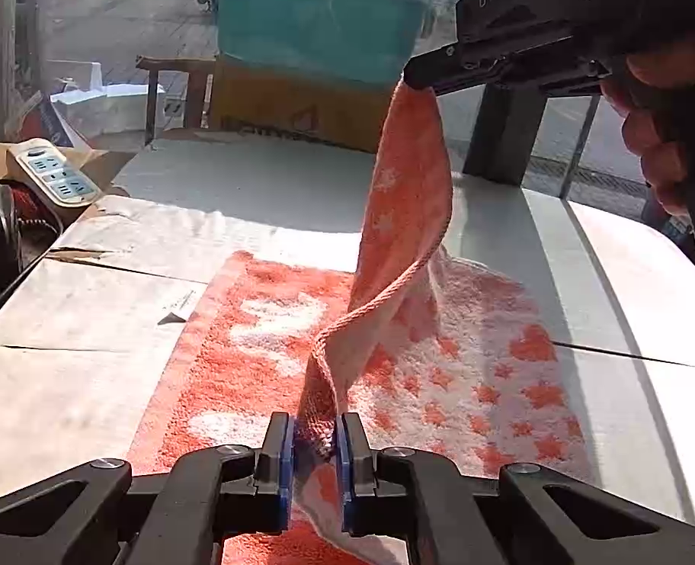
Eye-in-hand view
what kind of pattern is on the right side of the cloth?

it has orange-red star shapes scattered over a pale background.

I'd like the distance from the camera to the orange-and-white towel at pixel (446,360). Answer in centimeters.

33.7 cm

Quick one: depth of the power strip at pixel (53,169) (centimeters)?

49.3 cm

I'd like to know the distance between the orange-and-white towel at pixel (446,360) and the surface at (347,217). Answer in centimeters.

20.1 cm

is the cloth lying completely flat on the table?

no, part of it is lifted up

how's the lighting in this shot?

it's bright, with strong sunlight casting shadows across the table.

Estimate the true distance between the surface at (154,163) and the surface at (306,122). Answer in centimeters.

29.4 cm

